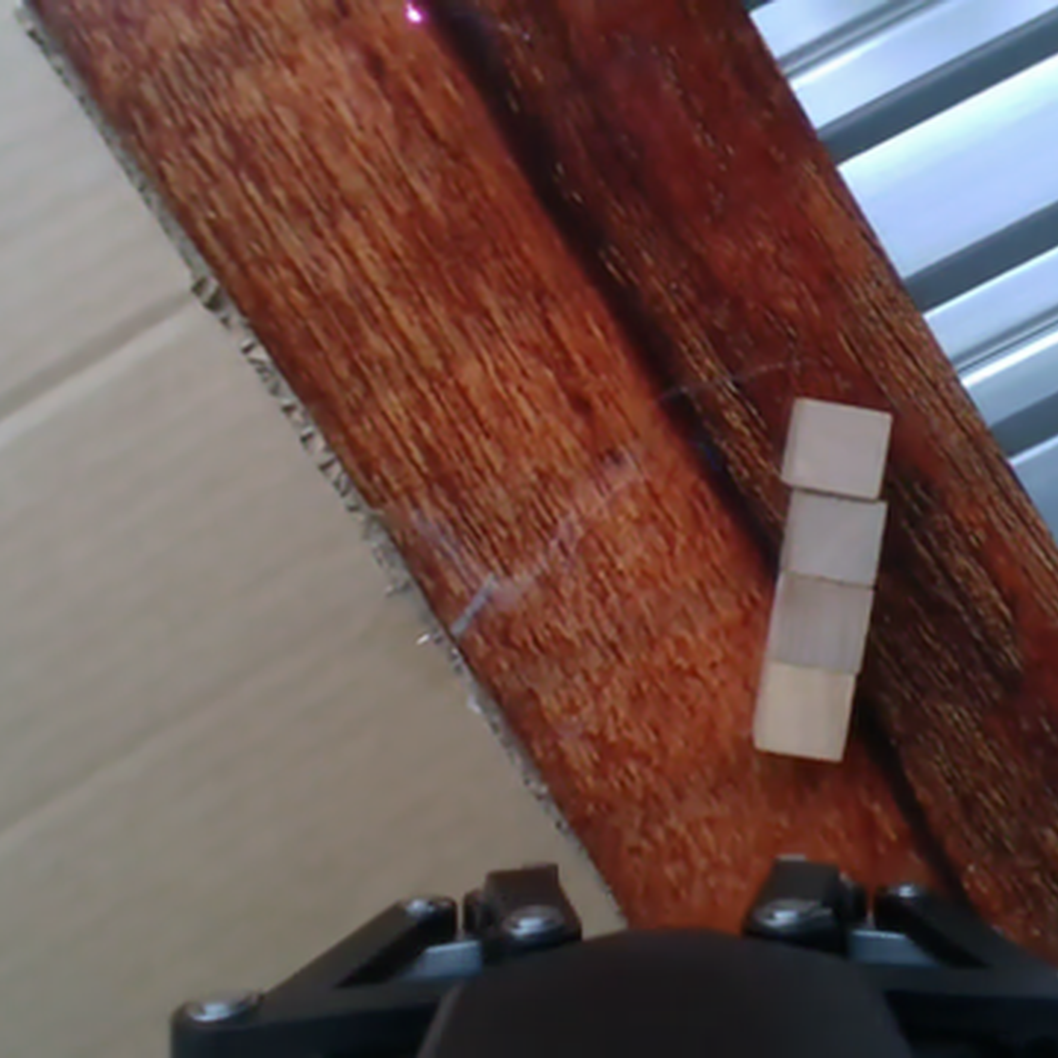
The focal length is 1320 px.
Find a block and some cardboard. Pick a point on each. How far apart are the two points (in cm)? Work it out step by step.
Block: pixel (836, 430), depth ≈ 29.0 cm
Cardboard: pixel (119, 753), depth ≈ 30.2 cm
Difference across the image ≈ 17.7 cm
Depth difference = 30.2 − 29.0 = 1.2 cm
Distance = √(difference across the image² + depth difference²) = √(17.7² + 1.2²) = 17.7 cm
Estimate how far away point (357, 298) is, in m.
0.306
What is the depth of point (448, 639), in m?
0.306
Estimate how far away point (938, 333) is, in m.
0.310
